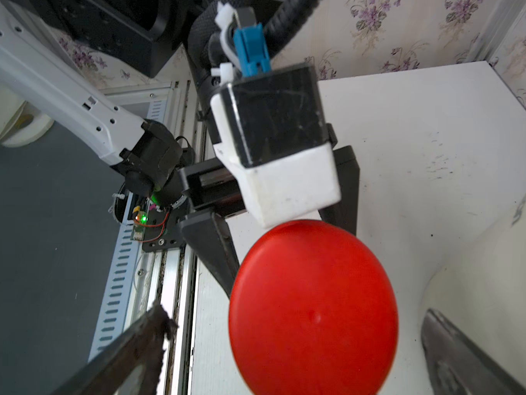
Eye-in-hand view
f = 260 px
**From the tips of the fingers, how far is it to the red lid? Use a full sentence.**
The red lid lies roughly 1.0 centimeters from the fingertips.

